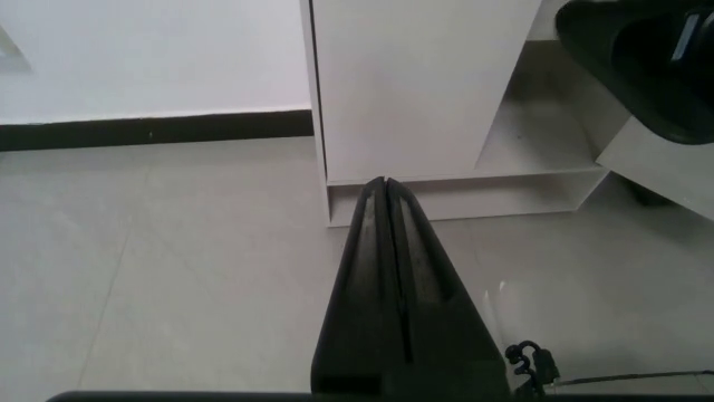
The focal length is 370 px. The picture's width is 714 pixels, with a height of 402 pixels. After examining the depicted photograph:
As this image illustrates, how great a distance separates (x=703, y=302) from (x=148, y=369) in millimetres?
831

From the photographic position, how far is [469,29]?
35.6 cm

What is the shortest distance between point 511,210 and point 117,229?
26.92 inches

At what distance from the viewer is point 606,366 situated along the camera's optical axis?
50.6 centimetres

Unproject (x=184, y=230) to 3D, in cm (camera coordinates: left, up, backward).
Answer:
(29.1, -4.2, -62.1)

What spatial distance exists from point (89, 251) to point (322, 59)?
51.9 cm

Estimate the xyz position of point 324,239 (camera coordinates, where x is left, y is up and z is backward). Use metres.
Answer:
(0.052, -0.056, -0.615)

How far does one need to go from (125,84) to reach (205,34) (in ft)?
0.596

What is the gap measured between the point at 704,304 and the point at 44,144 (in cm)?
118.6

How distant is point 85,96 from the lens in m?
0.642

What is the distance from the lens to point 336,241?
61.4 cm

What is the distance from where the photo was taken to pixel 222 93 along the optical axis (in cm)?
65.9

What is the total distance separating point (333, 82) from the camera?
386 mm

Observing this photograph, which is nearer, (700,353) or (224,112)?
(700,353)

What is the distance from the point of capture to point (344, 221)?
0.617 meters

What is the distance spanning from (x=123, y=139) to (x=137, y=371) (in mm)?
443

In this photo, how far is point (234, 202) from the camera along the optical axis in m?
0.654

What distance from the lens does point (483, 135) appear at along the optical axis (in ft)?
1.569

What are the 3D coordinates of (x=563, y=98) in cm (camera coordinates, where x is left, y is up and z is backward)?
(-36.1, 18.5, -62.2)
